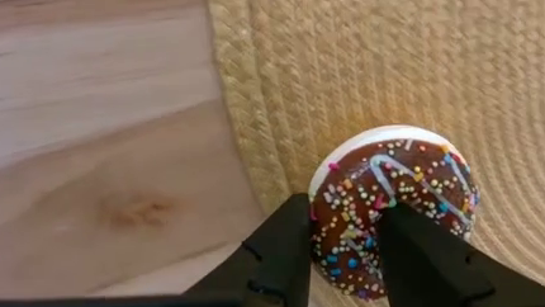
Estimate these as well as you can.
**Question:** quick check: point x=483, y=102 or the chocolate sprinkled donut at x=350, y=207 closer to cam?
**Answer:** chocolate sprinkled donut at x=350, y=207

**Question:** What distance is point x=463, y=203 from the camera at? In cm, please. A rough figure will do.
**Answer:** 10

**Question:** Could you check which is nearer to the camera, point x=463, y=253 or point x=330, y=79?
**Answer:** point x=463, y=253

